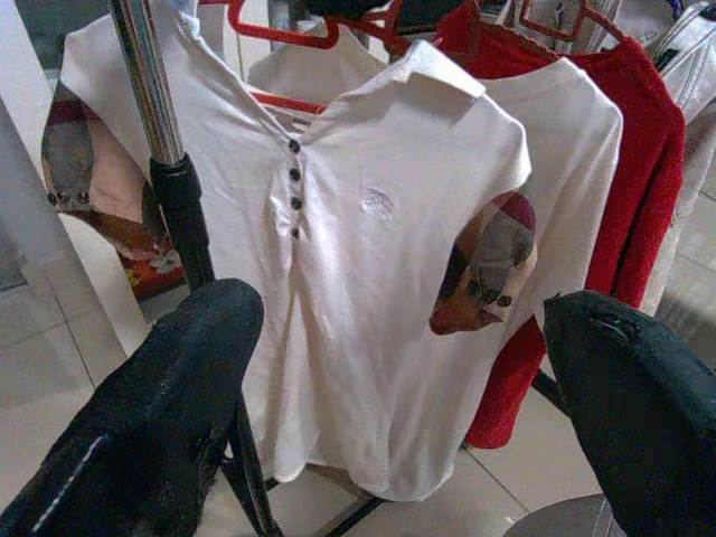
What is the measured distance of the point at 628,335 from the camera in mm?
75

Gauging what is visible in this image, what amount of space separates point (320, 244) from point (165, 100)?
178 mm

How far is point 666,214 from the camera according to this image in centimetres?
46.9

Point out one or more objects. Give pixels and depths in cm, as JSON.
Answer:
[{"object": "shirt", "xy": [369, 257], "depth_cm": 42.7}]

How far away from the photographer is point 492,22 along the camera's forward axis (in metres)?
0.516

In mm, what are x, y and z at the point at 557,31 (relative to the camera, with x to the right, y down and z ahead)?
(227, -274, 523)

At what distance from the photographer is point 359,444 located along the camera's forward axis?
1.942 ft

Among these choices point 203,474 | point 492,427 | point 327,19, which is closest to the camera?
point 203,474

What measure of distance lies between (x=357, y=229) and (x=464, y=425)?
471 millimetres

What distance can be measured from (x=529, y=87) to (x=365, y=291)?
0.236m

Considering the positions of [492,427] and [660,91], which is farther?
[492,427]

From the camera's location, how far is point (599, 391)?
0.079 m

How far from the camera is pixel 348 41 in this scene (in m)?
0.346

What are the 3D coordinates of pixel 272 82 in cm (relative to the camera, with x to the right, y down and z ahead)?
(-7.8, -16.4, 39.8)

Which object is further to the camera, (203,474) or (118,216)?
(118,216)

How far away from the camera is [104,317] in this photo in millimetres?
1097

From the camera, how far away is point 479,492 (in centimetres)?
90.3

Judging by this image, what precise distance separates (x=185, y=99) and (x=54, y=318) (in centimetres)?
98.7
